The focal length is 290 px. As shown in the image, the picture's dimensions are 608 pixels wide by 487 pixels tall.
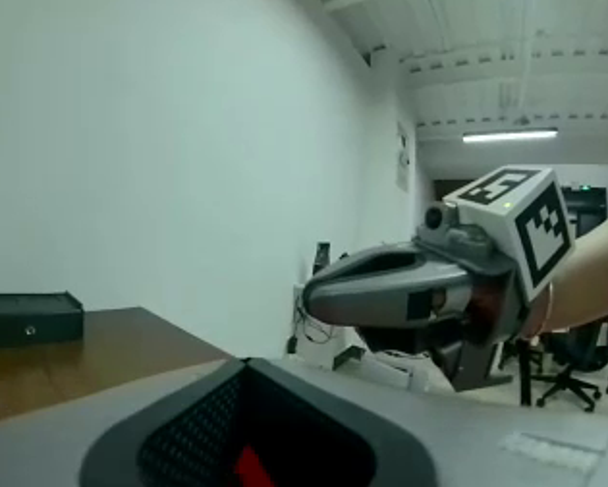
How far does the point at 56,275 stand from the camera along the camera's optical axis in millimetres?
588

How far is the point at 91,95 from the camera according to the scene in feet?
1.985

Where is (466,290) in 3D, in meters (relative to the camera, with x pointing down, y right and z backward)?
(0.031, 0.106, -0.186)

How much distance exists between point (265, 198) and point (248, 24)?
0.822 m

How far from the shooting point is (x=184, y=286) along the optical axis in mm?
977

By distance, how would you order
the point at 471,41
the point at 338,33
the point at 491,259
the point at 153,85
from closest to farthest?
the point at 491,259 < the point at 153,85 < the point at 338,33 < the point at 471,41

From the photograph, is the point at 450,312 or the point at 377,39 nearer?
the point at 450,312

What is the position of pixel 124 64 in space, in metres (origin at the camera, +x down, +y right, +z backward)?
(-0.546, -0.518, -0.672)

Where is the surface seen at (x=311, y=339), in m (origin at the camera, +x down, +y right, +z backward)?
(0.555, 0.056, -1.688)

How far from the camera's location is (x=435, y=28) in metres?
2.133

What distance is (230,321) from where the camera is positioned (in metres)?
1.214

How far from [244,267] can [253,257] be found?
74mm

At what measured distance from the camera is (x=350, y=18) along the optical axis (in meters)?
2.079

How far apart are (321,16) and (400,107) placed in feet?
3.931

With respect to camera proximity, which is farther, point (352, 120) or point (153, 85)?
point (352, 120)

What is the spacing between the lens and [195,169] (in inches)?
37.87

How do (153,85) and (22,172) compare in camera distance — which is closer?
(22,172)

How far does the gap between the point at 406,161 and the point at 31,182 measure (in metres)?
2.869

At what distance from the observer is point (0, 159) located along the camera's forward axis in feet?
1.415

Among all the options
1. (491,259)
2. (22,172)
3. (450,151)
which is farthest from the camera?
(450,151)

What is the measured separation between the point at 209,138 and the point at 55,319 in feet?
2.635

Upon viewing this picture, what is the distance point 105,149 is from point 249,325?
0.984 m

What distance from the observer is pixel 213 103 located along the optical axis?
0.996m
